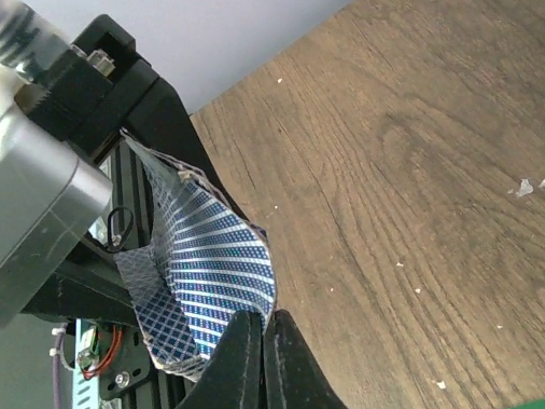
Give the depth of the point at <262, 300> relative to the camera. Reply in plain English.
Approximately 10 cm.
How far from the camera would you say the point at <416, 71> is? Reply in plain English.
Somewhere near 44 cm.
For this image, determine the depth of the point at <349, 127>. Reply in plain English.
Roughly 45 cm.
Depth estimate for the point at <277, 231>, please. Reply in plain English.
The camera is 43 cm from the point at <277, 231>.
